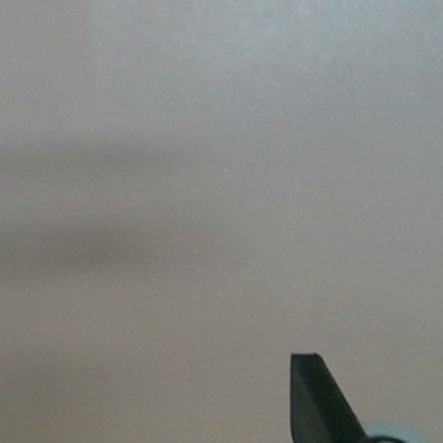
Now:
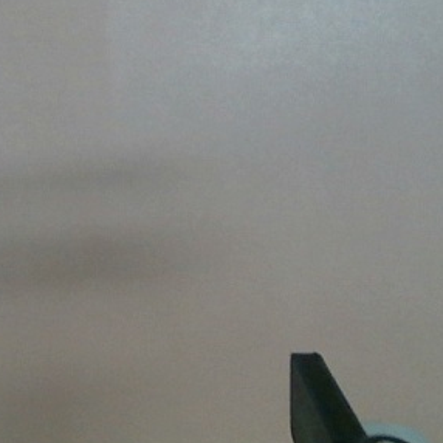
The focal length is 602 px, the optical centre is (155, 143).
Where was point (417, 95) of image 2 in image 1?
[414, 98]
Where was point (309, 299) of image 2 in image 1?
[294, 307]
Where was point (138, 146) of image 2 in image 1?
[121, 142]
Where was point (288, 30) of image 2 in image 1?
[282, 25]
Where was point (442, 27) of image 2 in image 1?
out of view
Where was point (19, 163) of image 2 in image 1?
out of view
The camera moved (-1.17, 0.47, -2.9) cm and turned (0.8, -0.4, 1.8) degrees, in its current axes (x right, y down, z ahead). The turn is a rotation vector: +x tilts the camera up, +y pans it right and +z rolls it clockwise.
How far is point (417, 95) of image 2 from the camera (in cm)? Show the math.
In image 1: (414, 98)
Lens distortion: small
With the camera's turn undone = (414, 98) rotated by (-0.8, 0.4, -1.8) degrees = (417, 98)
Shift in y = 98 − 95 = 3 px, too small to triangulate
Depth ≈ 60.0 cm
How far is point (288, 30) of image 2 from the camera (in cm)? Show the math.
In image 1: (282, 25)
Lens distortion: small
With the camera's turn undone = (282, 25) rotated by (-0.8, 0.4, -1.8) degrees = (282, 30)
Shift in x = 282 − 288 = -6 px, too small to triangulate
Depth ≈ 60.2 cm
